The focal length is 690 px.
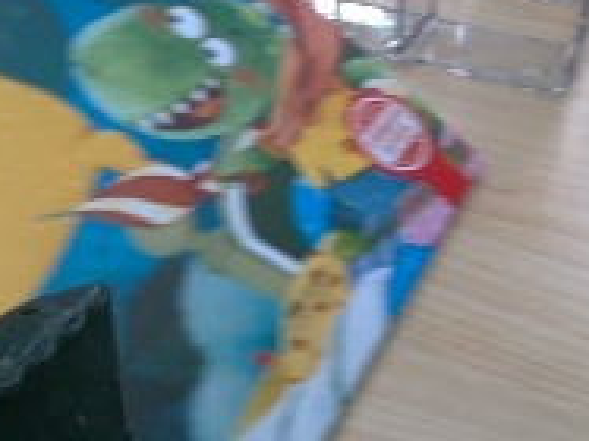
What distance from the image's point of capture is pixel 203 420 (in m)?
0.171

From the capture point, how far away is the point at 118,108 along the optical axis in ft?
0.666

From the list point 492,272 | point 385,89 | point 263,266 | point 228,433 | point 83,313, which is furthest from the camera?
point 385,89

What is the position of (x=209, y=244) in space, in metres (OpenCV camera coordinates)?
(-0.023, 0.007, 0.196)

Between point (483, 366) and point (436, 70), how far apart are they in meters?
0.172

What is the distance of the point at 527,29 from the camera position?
0.349m

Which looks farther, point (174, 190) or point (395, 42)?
point (395, 42)

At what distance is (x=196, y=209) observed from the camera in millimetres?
200

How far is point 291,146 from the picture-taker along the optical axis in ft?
0.737

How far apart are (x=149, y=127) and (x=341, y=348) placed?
8.4 centimetres

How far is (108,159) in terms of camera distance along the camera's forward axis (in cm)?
19.6

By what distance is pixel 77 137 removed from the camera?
0.636 ft

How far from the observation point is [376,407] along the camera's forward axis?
0.187 metres

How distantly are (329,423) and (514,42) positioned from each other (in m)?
0.226

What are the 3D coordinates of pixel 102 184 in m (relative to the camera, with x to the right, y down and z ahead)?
(-0.050, -0.009, 0.192)

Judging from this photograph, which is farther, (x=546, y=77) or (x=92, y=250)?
(x=546, y=77)

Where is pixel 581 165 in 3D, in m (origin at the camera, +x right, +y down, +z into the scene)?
(0.114, -0.022, 0.262)

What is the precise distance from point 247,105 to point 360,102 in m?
0.046

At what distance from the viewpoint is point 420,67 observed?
326mm

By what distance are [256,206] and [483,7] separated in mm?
227

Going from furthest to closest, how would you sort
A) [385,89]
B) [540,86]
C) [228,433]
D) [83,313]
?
1. [540,86]
2. [385,89]
3. [228,433]
4. [83,313]

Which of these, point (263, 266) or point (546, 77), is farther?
point (546, 77)

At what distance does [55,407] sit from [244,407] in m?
0.111
